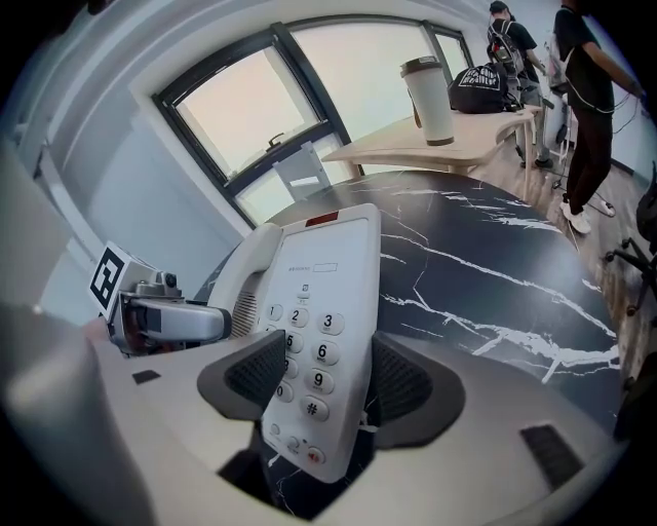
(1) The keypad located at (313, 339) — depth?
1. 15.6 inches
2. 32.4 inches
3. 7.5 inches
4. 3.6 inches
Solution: 4.
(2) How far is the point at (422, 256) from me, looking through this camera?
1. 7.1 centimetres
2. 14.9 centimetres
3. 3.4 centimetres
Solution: 2.
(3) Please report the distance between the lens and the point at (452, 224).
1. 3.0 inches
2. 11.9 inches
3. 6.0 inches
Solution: 3.
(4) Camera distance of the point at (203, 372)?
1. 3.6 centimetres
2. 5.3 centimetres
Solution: 1.
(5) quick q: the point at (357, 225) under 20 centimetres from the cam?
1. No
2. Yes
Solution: 2.
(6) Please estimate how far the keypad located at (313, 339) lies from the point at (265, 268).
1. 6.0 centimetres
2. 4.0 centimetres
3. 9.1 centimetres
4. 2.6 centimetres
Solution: 3.
